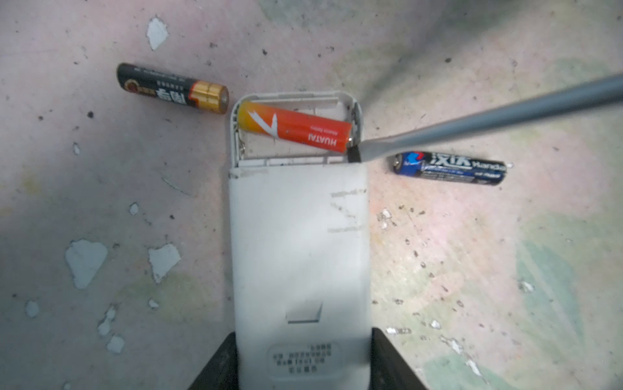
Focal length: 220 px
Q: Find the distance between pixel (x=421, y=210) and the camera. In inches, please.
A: 3.8 inches
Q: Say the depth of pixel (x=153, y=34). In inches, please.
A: 3.8 inches
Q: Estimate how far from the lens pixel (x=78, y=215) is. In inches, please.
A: 3.8 inches
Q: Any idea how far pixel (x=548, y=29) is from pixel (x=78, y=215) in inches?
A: 8.6 inches
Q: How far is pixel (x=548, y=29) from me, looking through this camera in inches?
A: 3.7 inches
